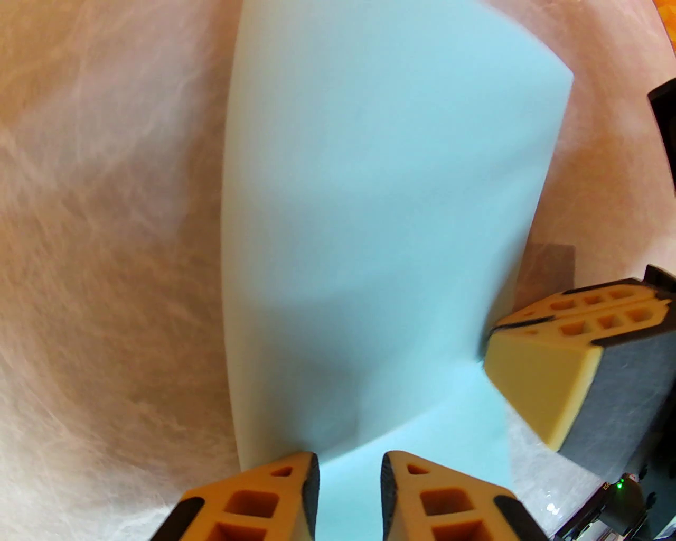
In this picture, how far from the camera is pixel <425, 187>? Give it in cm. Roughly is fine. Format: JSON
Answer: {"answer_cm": 9}
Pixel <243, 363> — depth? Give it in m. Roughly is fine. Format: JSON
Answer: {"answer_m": 0.08}
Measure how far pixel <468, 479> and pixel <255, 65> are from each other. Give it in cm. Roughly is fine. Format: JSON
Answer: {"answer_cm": 11}
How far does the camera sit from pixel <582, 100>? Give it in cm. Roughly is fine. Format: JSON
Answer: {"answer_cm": 11}
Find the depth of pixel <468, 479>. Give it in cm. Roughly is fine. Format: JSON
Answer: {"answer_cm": 7}
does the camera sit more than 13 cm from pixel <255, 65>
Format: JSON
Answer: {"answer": false}
